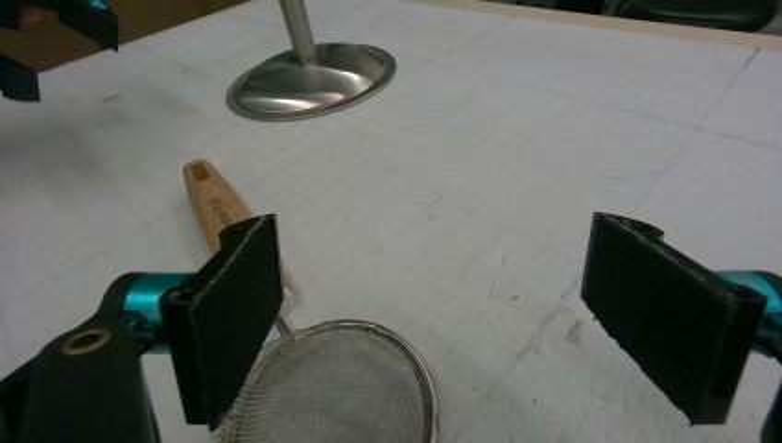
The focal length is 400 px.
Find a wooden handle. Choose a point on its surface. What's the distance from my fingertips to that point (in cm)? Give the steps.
Where the fingertips would meet: at (422, 244), depth: about 11.2 cm
Wooden handle: at (218, 207), depth: about 19.7 cm
Forward = object depth - fingertip depth = 19.7 - 11.2 = 8.5 cm
Right of the fingertips: about -9.3 cm
Down from the fingertips: about -1.3 cm
Total distance = sqrt(forward^2 + right^2 + down^2) = sqrt(8.5^2 + (-9.3)^2 + (-1.3)^2) = 12.7 cm
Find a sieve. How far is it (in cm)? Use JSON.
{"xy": [338, 386], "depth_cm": 14.4}
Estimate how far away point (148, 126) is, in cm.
32.5
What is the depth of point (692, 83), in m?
0.264
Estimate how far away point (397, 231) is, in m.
0.199
